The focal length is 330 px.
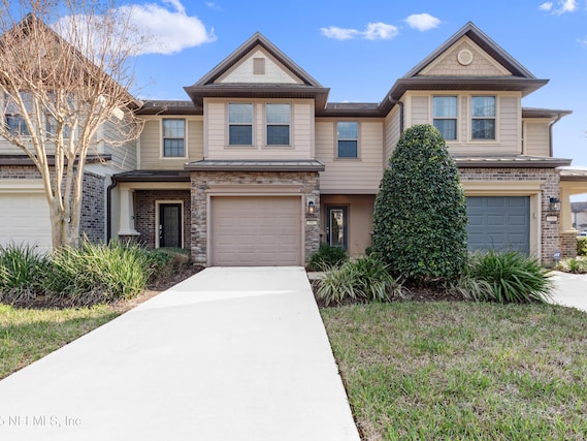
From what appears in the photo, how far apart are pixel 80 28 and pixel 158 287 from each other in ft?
18.0

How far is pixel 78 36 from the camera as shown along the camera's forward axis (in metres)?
6.61

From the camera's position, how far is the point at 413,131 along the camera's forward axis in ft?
21.6

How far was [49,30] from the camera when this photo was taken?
6.52m

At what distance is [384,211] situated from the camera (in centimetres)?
652

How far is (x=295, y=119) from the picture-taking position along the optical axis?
10421mm

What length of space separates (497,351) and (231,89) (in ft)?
30.7

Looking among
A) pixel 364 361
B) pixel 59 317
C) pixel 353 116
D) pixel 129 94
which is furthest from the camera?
pixel 353 116

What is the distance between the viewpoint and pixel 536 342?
3722 millimetres

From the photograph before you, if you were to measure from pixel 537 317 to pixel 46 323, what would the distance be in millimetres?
7021

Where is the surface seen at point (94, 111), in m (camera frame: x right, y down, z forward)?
(-4.24, -2.33, 7.03)

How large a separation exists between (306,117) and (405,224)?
5.73 m

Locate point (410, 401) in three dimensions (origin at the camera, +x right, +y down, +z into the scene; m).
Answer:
(0.92, 1.42, 2.55)

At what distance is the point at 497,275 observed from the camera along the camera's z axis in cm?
590

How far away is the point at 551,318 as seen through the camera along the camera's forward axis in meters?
4.60

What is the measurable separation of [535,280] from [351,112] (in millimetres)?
8077

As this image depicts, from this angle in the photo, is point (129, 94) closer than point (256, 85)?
Yes

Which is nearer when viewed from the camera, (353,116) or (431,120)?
(431,120)

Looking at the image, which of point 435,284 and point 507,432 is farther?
point 435,284

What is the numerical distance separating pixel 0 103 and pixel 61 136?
8.61 ft

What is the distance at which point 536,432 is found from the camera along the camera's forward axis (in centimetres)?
216

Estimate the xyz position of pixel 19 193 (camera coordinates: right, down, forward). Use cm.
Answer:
(-760, -75, 918)

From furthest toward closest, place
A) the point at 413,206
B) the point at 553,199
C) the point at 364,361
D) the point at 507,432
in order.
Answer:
the point at 553,199, the point at 413,206, the point at 364,361, the point at 507,432
